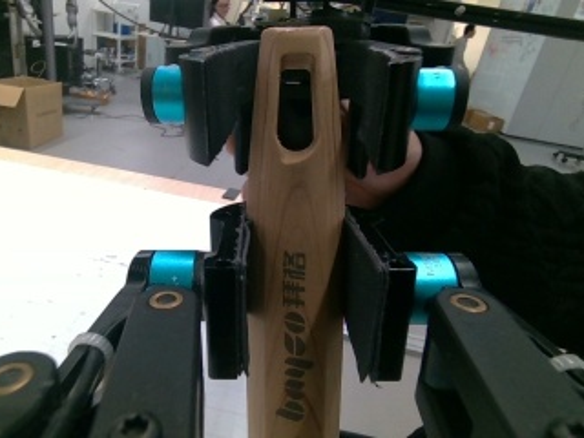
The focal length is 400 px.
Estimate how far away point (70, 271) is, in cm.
37.9
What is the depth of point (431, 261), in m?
0.076
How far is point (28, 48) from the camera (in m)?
3.151
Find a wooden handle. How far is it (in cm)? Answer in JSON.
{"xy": [294, 201], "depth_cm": 7.9}
